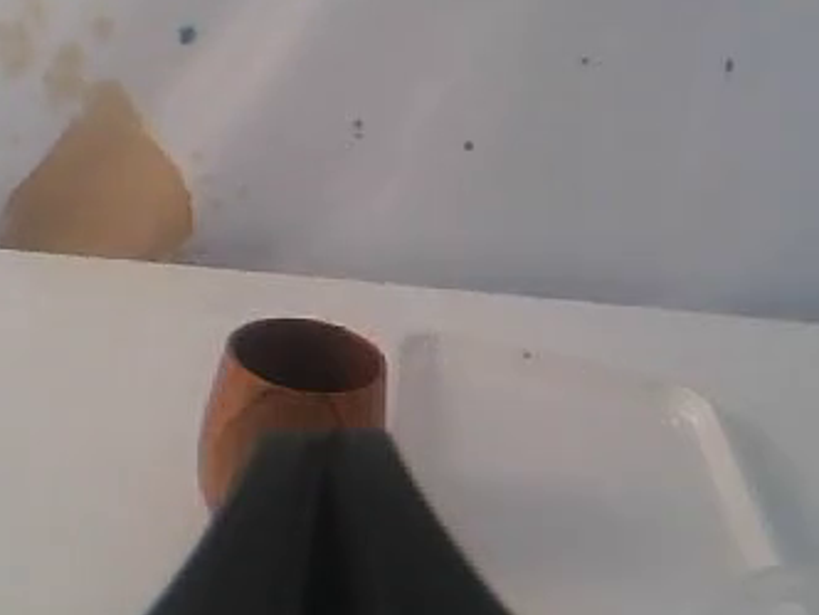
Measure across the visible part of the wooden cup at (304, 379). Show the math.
Actual size ≈ 7.0 cm
Opposite edges: (204, 428), (375, 346)
Size in the image = √((375 - 204)² + (428 - 346)²) = 190 px
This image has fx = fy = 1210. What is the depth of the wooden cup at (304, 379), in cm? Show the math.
Distance = focal length · actual size / size in the image = 1210 · 7.0 / 190 = 44.6 cm
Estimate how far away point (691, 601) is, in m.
0.424
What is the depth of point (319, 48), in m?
0.621
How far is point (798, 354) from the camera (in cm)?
64.9
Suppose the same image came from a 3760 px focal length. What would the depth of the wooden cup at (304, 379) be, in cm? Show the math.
Distance = focal length · actual size / size in the image = 3760 · 7.0 / 190 = 138.5 cm
